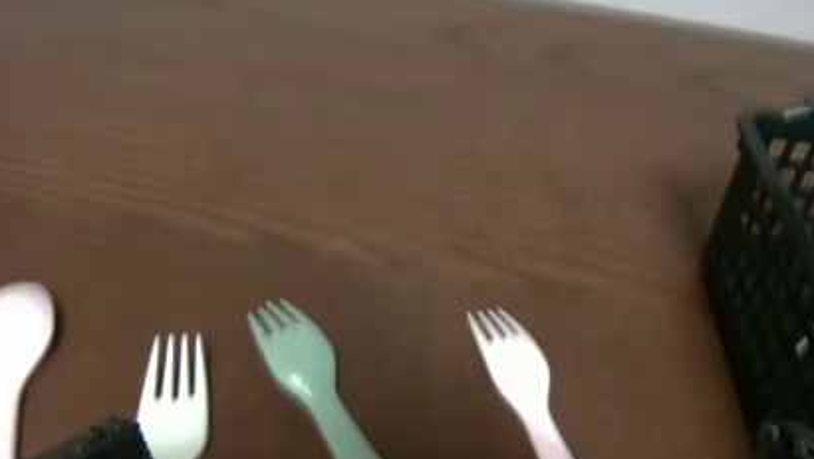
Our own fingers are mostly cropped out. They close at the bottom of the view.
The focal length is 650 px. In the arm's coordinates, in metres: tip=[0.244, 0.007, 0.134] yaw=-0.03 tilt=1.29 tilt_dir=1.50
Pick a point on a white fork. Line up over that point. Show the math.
White fork: at (515, 362)
Where the gripper would land: below the picture
Error right in the picture ≈ 0.049 m
Error up in the picture ≈ 0.119 m
Picture right, in the arm's axes = (cos(yaw), sin(yaw)) = (cos(-0.03), sin(-0.03)) = (1.000, -0.030)
Picture up, in the arm's axes = (-sin(yaw), cos(yaw)) = (0.030, 1.000)
Move = error right · picture right + error up · picture up = 0.049 · (1.000, -0.030) + 0.119 · (0.030, 1.000) = (0.053, 0.118) m
New position = tip + move = (0.244, 0.007) + (0.053, 0.118) = (0.297, 0.125) m
Distance to move = √(0.053² + 0.118²) = 0.129 m
Lined up before moving (within 0.02 m)? 0.129 ≥ 0.02, so no
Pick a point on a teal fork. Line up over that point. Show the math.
Teal fork: at (290, 366)
Where the gripper would land: below the picture
Error right in the picture ≈ -0.043 m
Error up in the picture ≈ 0.106 m
Picture right, in the arm's axes = (cos(yaw), sin(yaw)) = (cos(-0.03), sin(-0.03)) = (1.000, -0.030)
Picture up, in the arm's axes = (-sin(yaw), cos(yaw)) = (0.030, 1.000)
Move = error right · picture right + error up · picture up = -0.043 · (1.000, -0.030) + 0.106 · (0.030, 1.000) = (-0.040, 0.107) m
New position = tip + move = (0.244, 0.007) + (-0.040, 0.107) = (0.204, 0.114) m
Distance to move = √((-0.040)² + 0.107²) = 0.114 m
Lined up before moving (within 0.02 m)? 0.114 ≥ 0.02, so no
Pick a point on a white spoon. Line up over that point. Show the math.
White spoon: at (8, 326)
Where the gripper would land: below the picture
Error right in the picture ≈ -0.160 m
Error up in the picture ≈ 0.117 m
Picture right, in the arm's axes = (cos(yaw), sin(yaw)) = (cos(-0.03), sin(-0.03)) = (1.000, -0.030)
Picture up, in the arm's axes = (-sin(yaw), cos(yaw)) = (0.030, 1.000)
Move = error right · picture right + error up · picture up = -0.160 · (1.000, -0.030) + 0.117 · (0.030, 1.000) = (-0.156, 0.122) m
New position = tip + move = (0.244, 0.007) + (-0.156, 0.122) = (0.088, 0.129) m
Distance to move = √((-0.156)² + 0.122²) = 0.198 m
Lined up before moving (within 0.02 m)? 0.198 ≥ 0.02, so no
